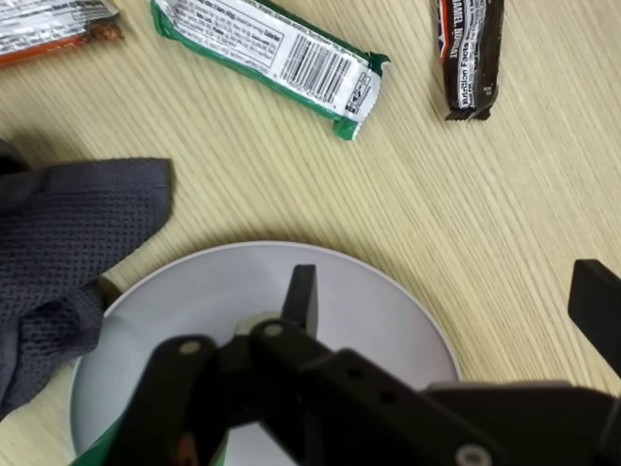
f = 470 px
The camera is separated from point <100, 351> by 13 inches.
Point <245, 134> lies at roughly 11 inches from the camera.
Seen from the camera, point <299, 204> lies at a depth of 12 inches.
